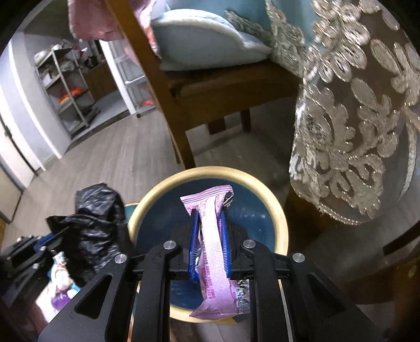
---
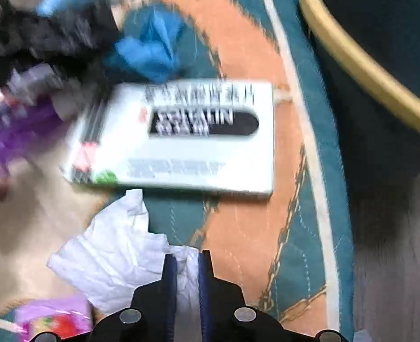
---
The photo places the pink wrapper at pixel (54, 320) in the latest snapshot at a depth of twelve centimetres.
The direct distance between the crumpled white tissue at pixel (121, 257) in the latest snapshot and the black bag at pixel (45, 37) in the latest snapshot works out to fourteen centimetres.
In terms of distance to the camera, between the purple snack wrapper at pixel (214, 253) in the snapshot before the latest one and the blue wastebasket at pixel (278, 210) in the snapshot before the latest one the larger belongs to the blue wastebasket.
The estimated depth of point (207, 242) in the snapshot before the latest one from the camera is ten centimetres.
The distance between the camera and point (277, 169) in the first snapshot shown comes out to sixty centimetres.
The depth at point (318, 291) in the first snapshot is five centimetres.
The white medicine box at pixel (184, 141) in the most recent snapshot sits sixteen centimetres from the camera.
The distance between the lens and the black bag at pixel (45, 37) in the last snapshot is thirteen centimetres.
